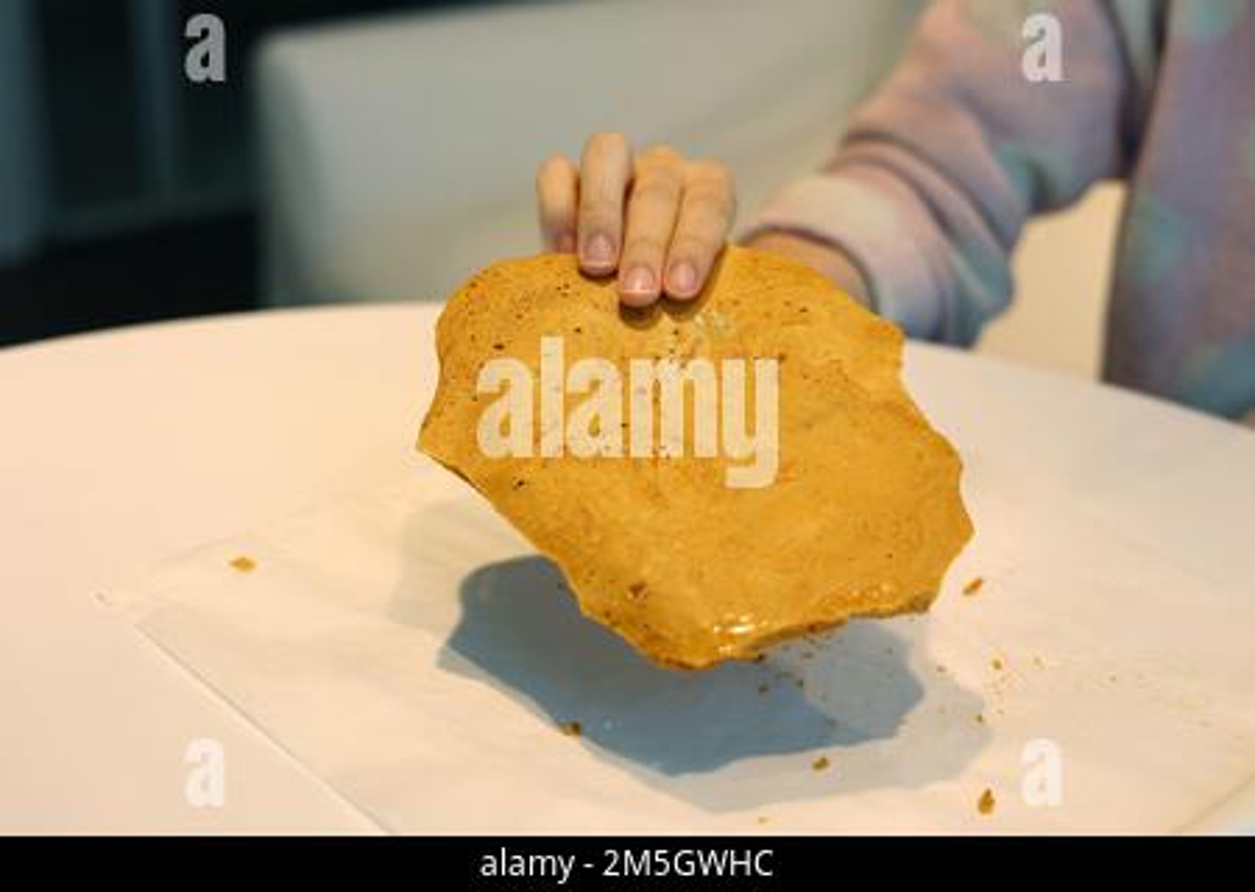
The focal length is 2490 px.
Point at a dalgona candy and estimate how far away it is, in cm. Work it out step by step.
Pixel: (698, 450)
Opposite edges: (442, 360), (960, 544)
Size in the image = sqrt((960 - 442)**2 + (544 - 360)**2) = 550 px
Real size ~ 19.0 cm
Depth = focal length * real size / size in the image = 2490 * 19.0 / 550 = 86.0 cm
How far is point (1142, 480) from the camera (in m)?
1.043
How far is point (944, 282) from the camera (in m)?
1.274
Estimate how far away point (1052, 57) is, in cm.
127.5
